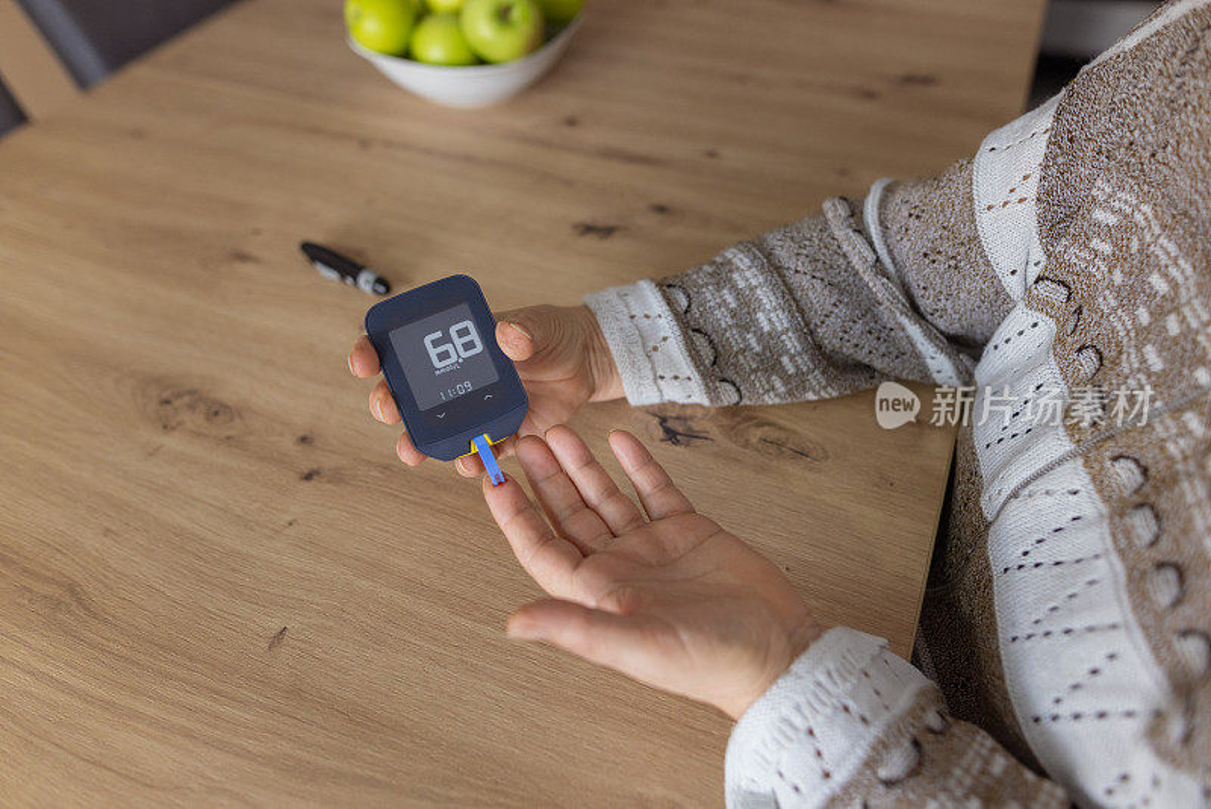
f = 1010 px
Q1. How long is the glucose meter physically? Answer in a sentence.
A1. The estimate for the length of the glucose meter is 0.124 m.

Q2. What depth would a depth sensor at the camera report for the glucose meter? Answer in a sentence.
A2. In camera coordinates, the glucose meter has a depth of 0.591 m.

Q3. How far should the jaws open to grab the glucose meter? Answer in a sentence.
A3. To grasp the glucose meter, the gripper must open about 0.069 m.

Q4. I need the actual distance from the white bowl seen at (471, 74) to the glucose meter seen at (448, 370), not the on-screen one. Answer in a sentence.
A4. Taking depth into account, the white bowl seen at (471, 74) and the glucose meter seen at (448, 370) are 0.326 m apart.

